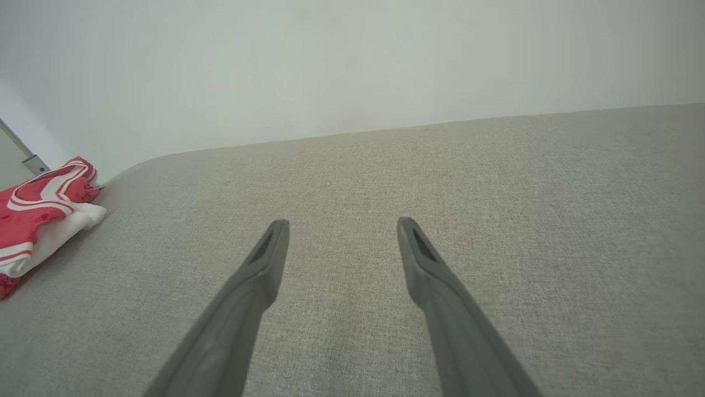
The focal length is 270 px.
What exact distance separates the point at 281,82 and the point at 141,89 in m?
0.39

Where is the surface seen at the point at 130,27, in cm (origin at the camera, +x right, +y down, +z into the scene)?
(-48.9, -41.9, 55.3)

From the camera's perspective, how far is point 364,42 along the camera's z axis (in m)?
0.48

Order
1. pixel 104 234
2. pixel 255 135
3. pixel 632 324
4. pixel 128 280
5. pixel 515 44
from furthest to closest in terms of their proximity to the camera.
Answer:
pixel 255 135 → pixel 515 44 → pixel 104 234 → pixel 128 280 → pixel 632 324

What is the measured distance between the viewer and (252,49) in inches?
21.00

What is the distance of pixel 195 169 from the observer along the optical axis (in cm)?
41.4

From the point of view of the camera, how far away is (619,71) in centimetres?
41.5

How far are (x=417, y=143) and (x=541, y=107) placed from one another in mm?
317

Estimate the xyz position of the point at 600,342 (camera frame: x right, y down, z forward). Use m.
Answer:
(0.126, 0.063, 0.132)

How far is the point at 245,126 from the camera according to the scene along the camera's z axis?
2.117 feet

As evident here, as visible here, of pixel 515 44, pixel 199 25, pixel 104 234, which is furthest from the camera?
pixel 199 25

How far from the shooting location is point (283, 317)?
0.18 metres

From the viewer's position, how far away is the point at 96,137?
78.5cm

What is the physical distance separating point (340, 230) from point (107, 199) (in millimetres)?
422

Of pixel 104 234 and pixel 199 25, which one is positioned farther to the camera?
pixel 199 25

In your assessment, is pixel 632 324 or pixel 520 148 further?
pixel 520 148

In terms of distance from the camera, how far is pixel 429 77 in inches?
19.38

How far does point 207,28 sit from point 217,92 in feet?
0.41

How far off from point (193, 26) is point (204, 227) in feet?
1.66

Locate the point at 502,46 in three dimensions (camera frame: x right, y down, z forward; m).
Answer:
(0.244, -0.288, 0.436)

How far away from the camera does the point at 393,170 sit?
0.29 metres

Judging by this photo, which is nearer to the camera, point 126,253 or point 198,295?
point 198,295

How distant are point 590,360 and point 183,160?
567 millimetres
